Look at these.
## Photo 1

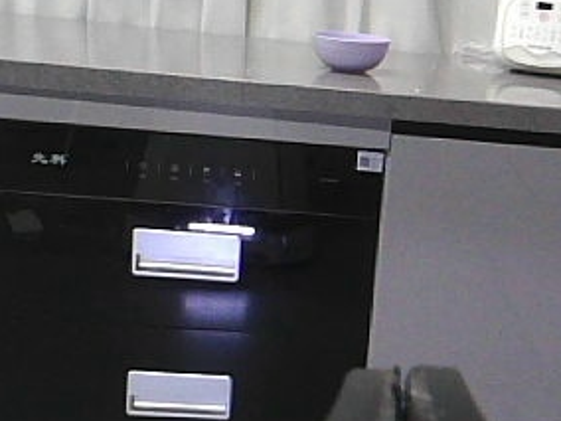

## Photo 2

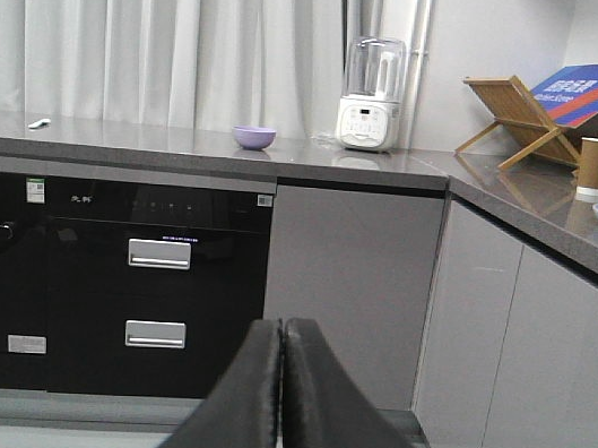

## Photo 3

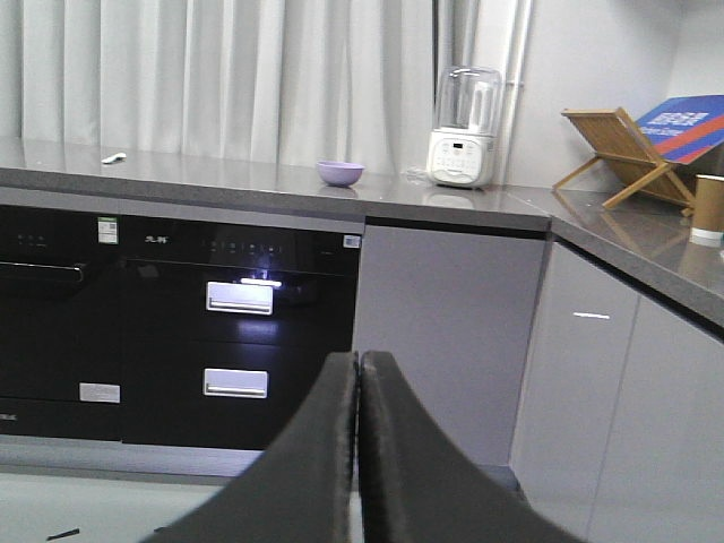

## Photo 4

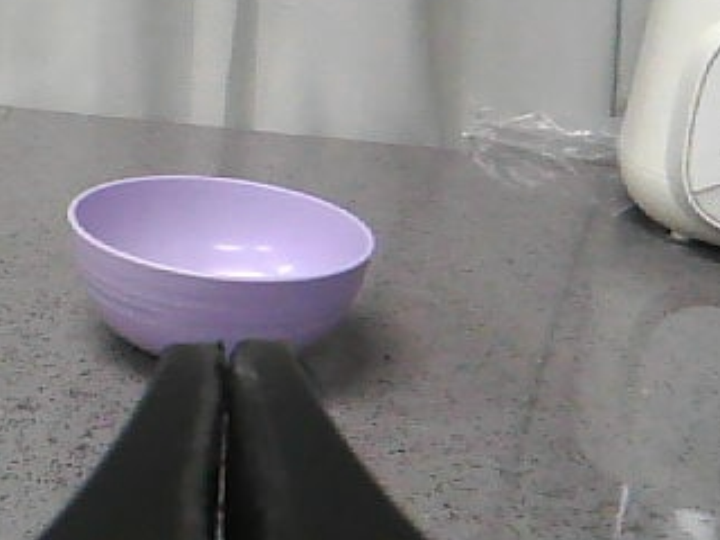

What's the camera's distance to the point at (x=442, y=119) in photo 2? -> It's roughly 2.08 m from the lens.
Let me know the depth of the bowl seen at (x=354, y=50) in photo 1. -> I'd say 1.59 m.
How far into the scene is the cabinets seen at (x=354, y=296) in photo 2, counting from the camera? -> Depth: 1.60 m.
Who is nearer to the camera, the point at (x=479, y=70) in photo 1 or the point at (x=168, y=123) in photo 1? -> Looks like the point at (x=168, y=123) in photo 1.
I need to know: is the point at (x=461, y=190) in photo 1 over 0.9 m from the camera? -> yep
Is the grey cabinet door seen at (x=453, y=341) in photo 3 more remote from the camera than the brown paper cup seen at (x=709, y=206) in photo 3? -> yep
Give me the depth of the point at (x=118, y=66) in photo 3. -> Its depth is about 1.88 m.
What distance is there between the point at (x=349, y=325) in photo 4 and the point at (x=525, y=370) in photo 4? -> Looks like 0.08 m.
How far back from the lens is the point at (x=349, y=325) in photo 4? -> The point at (x=349, y=325) in photo 4 sits about 0.55 m away.
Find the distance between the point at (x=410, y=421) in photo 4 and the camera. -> The point at (x=410, y=421) in photo 4 sits about 0.47 m away.
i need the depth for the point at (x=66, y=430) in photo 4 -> The depth is 0.41 m.
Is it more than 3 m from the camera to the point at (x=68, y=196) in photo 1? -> nope
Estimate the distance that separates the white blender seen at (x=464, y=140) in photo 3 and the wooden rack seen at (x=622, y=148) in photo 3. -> About 0.46 m, straight-line.
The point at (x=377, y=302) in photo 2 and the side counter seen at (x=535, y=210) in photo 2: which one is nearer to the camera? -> The side counter seen at (x=535, y=210) in photo 2 is the nearer one.
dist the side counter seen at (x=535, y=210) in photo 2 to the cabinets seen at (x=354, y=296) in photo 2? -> Just about 0.61 m.
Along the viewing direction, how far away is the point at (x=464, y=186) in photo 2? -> Somewhere near 1.42 m.
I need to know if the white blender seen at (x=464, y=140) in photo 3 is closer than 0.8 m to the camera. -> nope
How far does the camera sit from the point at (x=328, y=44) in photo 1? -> I'd say 1.60 m.
